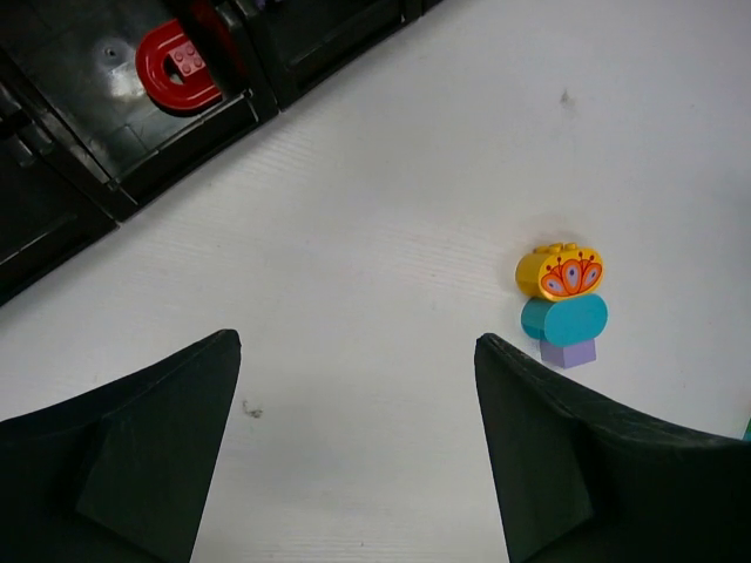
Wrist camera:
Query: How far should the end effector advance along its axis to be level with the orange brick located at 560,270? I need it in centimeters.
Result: about 15.9 cm
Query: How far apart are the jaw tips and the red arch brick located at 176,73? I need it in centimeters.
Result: about 23.5 cm
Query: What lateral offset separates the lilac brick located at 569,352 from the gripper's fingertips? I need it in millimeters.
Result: right: 166 mm
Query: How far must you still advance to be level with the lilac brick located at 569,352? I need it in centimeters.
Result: about 11.4 cm
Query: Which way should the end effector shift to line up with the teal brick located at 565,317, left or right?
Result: right
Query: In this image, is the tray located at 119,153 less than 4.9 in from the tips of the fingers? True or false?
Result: false
